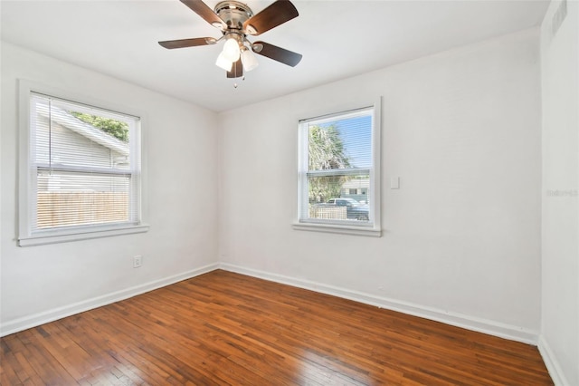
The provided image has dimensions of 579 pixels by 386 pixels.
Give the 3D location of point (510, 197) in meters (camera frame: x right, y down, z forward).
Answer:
(1.89, 0.04, 2.17)

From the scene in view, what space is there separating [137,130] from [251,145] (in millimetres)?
1508

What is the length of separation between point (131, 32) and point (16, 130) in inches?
55.6

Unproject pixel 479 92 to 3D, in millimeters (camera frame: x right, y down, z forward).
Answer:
(1713, -899, 2285)

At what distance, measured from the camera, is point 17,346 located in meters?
2.05

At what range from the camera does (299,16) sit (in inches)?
76.3

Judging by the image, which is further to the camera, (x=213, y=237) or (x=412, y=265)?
(x=213, y=237)

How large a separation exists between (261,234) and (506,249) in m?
2.77

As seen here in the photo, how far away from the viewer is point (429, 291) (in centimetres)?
252

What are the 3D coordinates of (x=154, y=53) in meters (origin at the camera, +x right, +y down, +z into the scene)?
(-1.30, -1.34, 2.44)

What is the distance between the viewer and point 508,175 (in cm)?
217

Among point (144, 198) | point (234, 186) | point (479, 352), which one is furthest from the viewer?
point (234, 186)

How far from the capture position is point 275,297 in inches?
120

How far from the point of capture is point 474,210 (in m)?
2.31

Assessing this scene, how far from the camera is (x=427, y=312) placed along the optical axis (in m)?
2.52

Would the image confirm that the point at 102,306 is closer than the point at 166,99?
Yes

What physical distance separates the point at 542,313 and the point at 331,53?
285 cm

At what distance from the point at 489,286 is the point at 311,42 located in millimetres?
2685

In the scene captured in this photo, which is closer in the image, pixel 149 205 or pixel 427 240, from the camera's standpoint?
pixel 427 240

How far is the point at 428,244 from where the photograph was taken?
8.29 feet

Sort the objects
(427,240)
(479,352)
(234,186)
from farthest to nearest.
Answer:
(234,186)
(427,240)
(479,352)

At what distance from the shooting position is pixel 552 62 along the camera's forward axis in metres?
1.80

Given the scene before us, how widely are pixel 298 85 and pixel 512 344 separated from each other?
3287 mm
